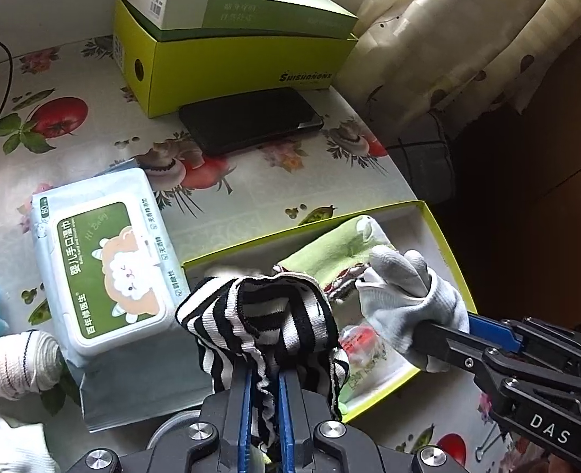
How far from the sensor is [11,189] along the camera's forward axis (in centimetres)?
21.7

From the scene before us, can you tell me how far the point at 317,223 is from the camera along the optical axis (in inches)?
11.00

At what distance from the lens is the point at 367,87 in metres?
0.455

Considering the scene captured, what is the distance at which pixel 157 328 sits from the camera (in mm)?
164

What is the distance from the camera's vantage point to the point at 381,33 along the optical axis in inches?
15.70

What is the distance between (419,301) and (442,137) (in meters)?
0.750

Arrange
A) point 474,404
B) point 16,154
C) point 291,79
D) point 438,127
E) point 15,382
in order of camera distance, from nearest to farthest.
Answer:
point 15,382
point 16,154
point 474,404
point 291,79
point 438,127

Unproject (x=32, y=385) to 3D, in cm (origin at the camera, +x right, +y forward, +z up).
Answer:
(-15.8, 13.7, -8.6)

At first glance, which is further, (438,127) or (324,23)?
(438,127)

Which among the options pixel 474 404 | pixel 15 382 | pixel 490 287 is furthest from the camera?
pixel 490 287

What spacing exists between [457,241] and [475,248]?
0.224 feet

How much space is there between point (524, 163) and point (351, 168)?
2.332 feet

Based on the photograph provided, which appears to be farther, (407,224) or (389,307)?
(407,224)

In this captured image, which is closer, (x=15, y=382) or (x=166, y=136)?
(x=15, y=382)

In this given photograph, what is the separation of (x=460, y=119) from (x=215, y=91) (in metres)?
0.735

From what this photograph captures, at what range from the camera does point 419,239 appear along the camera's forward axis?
1.210ft

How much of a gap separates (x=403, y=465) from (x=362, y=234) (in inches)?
9.17

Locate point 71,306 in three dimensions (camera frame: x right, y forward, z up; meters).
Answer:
(-0.121, 0.148, -0.035)

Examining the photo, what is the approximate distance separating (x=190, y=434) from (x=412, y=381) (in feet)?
0.921

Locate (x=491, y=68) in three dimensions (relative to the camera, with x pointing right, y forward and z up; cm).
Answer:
(51.2, 63.1, 44.3)

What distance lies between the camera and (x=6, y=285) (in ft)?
0.602

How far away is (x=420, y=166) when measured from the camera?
28.21 inches

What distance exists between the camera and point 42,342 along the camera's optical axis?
15.4cm
